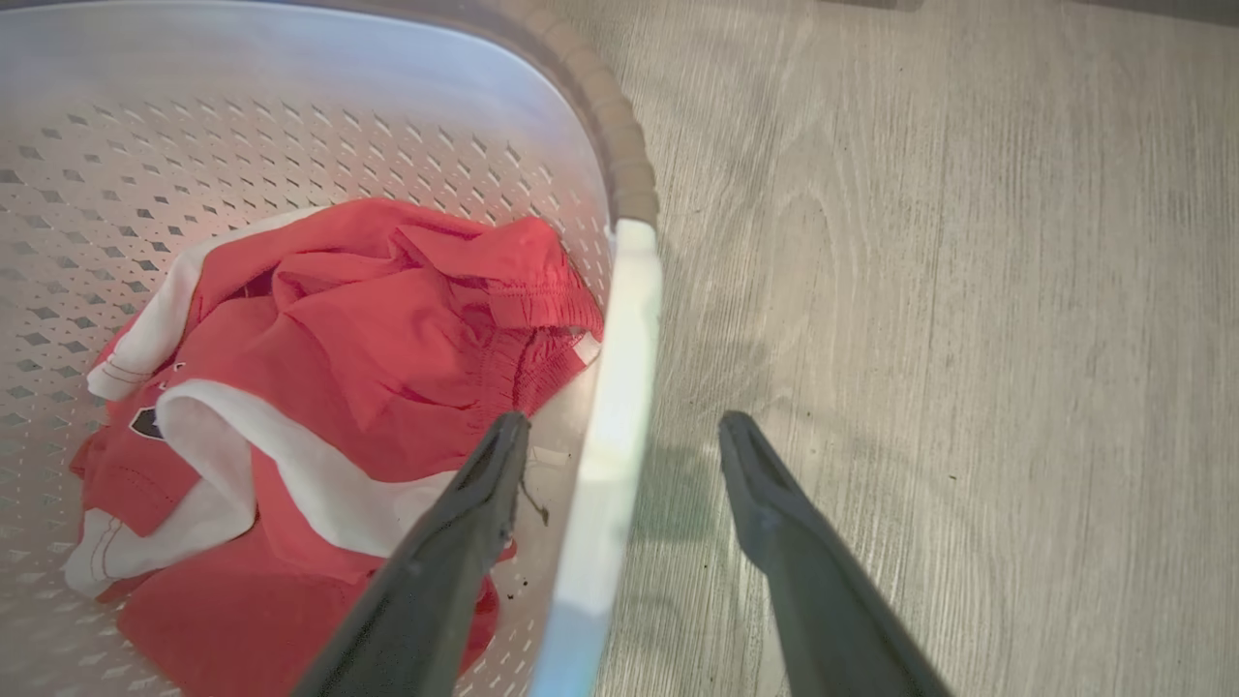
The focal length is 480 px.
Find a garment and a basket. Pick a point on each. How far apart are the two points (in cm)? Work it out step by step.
Garment: at (342, 335), depth ≈ 17.0 cm
Basket: at (204, 114), depth ≈ 15.5 cm
Offset in the image plane ≈ 8.4 cm
Depth offset = 17.0 - 15.5 = 1.5 cm
Total distance = sqrt(offset in the image plane^2 + depth offset^2) = sqrt(8.4^2 + 1.5^2) = 8.5 cm
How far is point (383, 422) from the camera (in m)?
0.171
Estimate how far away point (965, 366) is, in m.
0.230
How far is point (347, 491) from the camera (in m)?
0.151
